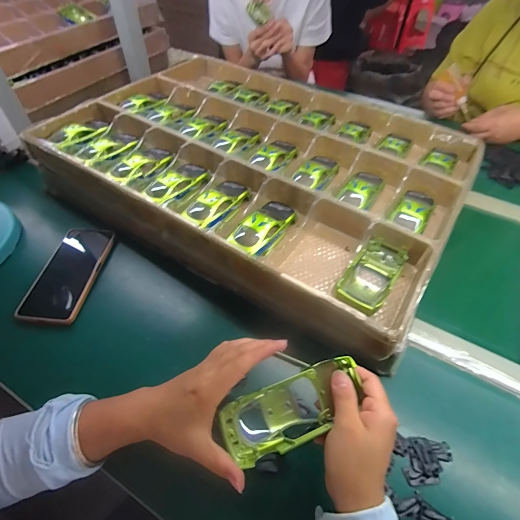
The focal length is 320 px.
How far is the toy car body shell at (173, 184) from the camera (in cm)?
49.3
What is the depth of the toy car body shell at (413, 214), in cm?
46.7
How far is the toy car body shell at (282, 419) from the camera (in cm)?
29.4
